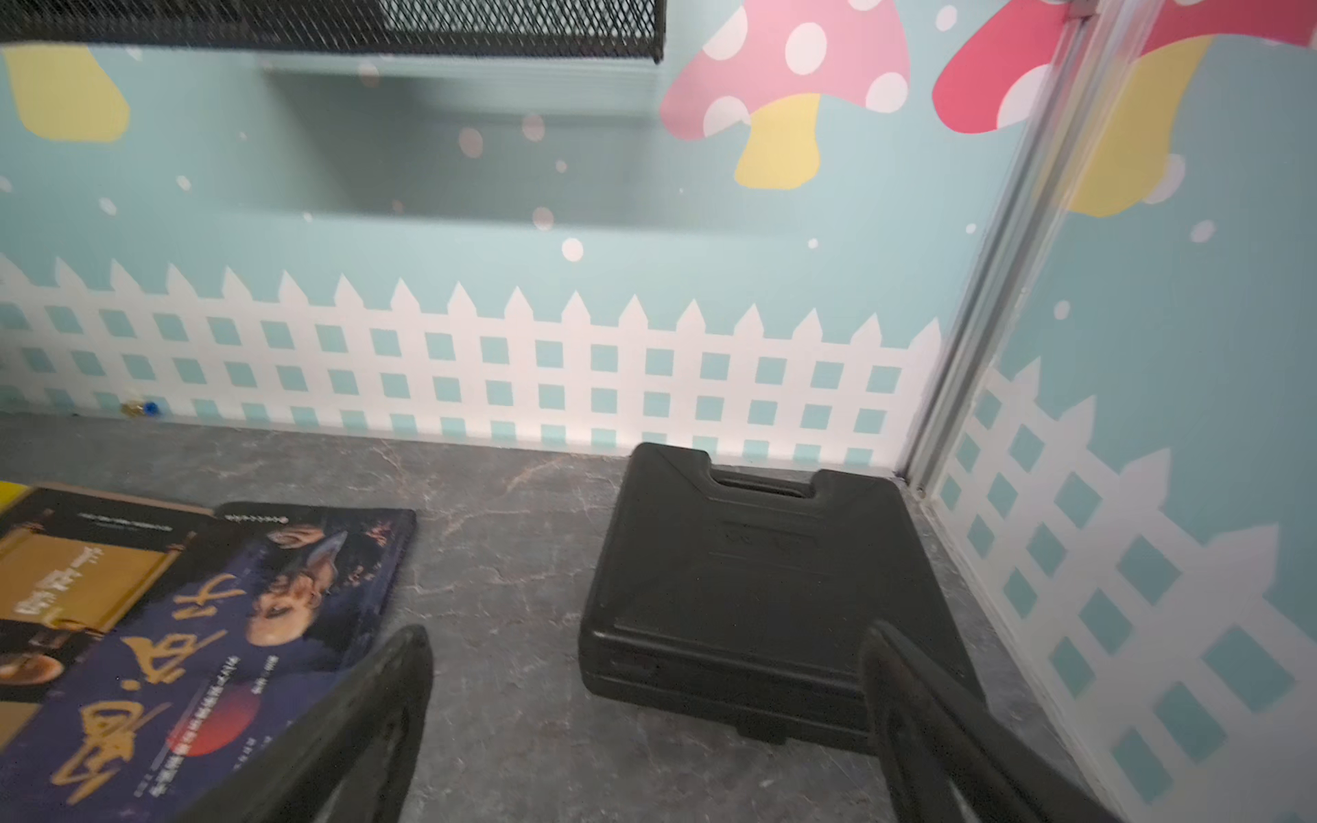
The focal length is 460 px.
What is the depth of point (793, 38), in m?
0.374
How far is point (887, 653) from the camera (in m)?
0.087
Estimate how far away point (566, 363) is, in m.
0.512
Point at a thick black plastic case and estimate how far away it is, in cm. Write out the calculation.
Position in the image: (748, 573)
Endpoints: (595, 575), (956, 629)
Size in the image = √((956 - 595)² + (629 - 575)²) = 365 px
Real size ≈ 22.8 cm
Depth = focal length · real size / size in the image = 460 · 22.8 / 365 = 28.7 cm
